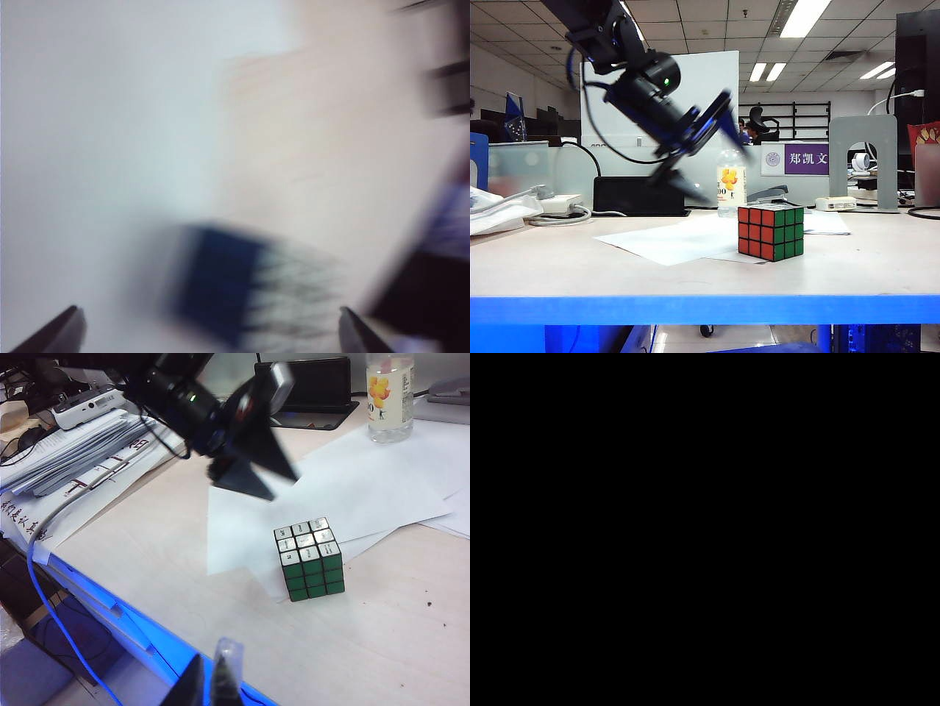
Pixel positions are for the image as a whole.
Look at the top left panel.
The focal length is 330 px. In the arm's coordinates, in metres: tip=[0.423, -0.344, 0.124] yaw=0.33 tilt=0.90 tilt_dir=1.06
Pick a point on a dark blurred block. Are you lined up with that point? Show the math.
Dark blurred block: pixel (242, 291)
Where the gripper would land if lowered vertically: (100, 262)
Error right in the image ≈ 0.038 m
Error up in the image ≈ -0.008 m
Image right, in the arm's axes = (cos(yaw), sin(yaw)) = (cos(0.33), sin(0.33)) = (0.946, 0.324)
Image up, in the arm's axes = (-sin(yaw), cos(yaw)) = (-0.324, 0.946)
Move = error right · image right + error up · image up = 0.038 · (0.946, 0.324) + (-0.008) · (-0.324, 0.946) = (0.039, 0.005) m
Goal = tip + move = (0.423, -0.344) + (0.039, 0.005) = (0.462, -0.339) m
Length of the move = √(0.039² + 0.005²) = 0.039 m
Lined up (within 0.02 m)? 0.039 ≥ 0.02, so no
